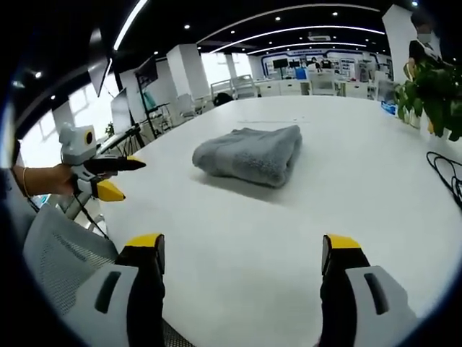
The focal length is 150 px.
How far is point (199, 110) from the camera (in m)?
3.61
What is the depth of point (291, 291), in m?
0.11
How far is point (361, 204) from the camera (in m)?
0.17
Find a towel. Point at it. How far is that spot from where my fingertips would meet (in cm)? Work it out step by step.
Where the fingertips would meet: pixel (251, 231), depth ≈ 12.8 cm
Towel: pixel (250, 153), depth ≈ 24.5 cm
Forward = object depth - fingertip depth = 24.5 - 12.8 = 11.7 cm
Right of the fingertips ≈ 0.7 cm
Down from the fingertips ≈ -8.0 cm
Total distance = √(forward² + right² + down²) = √(11.7² + 0.7² + (-8.0)²) = 14.2 cm
